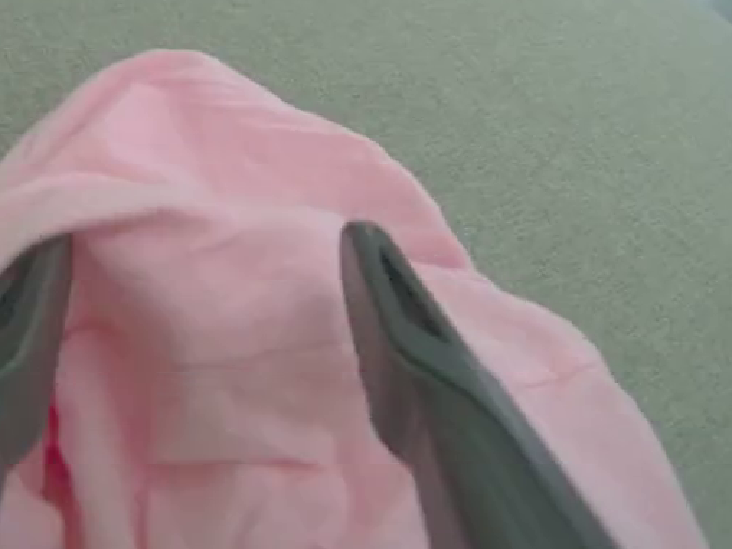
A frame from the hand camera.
the spot at pixel (169, 72)/the spot at pixel (614, 147) farther from lens: spot at pixel (614, 147)
deeper object, the spot at pixel (722, 471) vs the garment at (193, 134): spot at pixel (722, 471)
the spot at pixel (169, 72) distance from the garment at (193, 134) (centimetres): 2.1
the spot at pixel (391, 39) vs the spot at pixel (156, 141) nearer: spot at pixel (156, 141)
distance from camera to the spot at pixel (451, 203) (centimetres): 28.0
the spot at pixel (549, 519) depth (centimetres): 7.3
the spot at pixel (614, 147) distance from the spot at pixel (156, 141) (centimetres): 23.7
